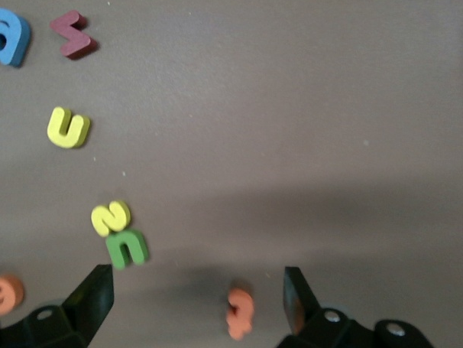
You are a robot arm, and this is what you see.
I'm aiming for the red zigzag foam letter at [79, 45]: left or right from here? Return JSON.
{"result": "left"}
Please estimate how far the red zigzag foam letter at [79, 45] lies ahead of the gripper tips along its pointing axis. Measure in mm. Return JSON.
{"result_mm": 43}
